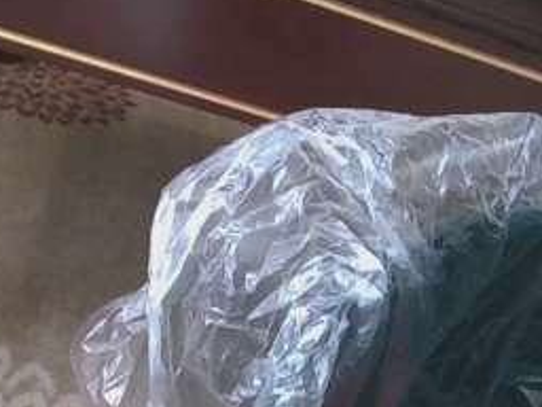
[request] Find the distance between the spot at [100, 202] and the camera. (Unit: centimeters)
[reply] approx. 103.5 centimeters
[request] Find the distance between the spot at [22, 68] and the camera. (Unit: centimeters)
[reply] approx. 126.8 centimeters
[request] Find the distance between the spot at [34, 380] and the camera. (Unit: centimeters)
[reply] approx. 73.8 centimeters
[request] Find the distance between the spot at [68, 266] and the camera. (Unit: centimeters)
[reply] approx. 90.0 centimeters
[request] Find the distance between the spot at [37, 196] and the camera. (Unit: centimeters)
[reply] approx. 99.2 centimeters
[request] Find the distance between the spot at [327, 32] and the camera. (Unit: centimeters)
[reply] approx. 59.9 centimeters
